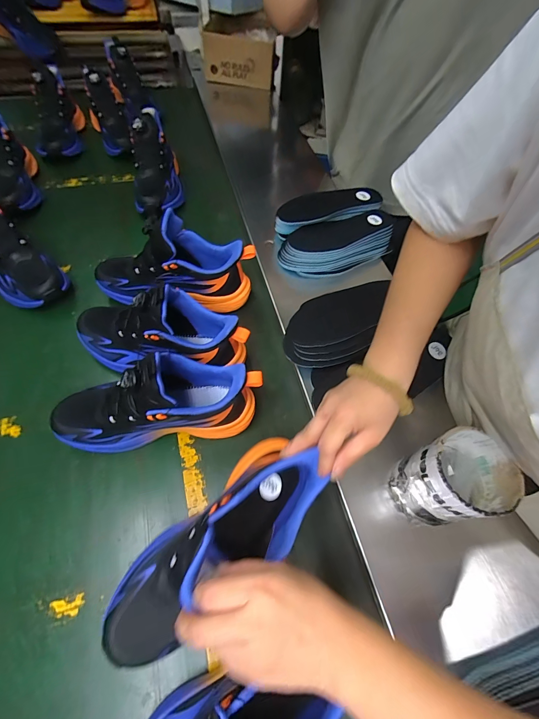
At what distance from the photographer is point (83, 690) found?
0.31 m

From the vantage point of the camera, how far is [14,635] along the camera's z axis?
12.93 inches

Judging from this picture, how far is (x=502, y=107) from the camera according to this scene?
0.657 feet

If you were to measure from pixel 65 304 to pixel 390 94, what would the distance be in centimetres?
67.4

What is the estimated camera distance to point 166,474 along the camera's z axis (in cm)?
41.8

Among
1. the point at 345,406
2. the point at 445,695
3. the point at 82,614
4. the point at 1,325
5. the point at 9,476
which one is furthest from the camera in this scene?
the point at 1,325

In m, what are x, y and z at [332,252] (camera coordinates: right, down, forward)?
(0.112, -0.190, 0.555)

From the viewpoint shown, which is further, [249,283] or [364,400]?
[249,283]

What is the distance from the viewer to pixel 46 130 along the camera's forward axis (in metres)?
0.72

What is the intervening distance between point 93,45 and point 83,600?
4.665ft

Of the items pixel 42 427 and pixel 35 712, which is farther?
pixel 42 427

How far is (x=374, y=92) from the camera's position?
1.820ft

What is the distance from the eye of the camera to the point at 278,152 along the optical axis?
1110 millimetres

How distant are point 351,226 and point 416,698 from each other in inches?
24.39

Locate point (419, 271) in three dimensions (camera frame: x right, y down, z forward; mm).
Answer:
(148, -86, 308)

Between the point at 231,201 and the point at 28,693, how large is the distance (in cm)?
81.7

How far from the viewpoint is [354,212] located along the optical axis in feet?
1.96

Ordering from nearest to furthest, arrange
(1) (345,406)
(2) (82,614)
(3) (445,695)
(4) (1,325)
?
(3) (445,695), (1) (345,406), (2) (82,614), (4) (1,325)

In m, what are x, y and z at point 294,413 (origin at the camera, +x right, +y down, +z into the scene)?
(0.038, 0.080, 0.466)

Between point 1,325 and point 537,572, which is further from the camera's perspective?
point 1,325

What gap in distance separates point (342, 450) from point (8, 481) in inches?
16.86

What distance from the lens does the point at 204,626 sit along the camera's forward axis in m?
0.20

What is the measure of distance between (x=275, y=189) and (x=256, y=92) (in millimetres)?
293
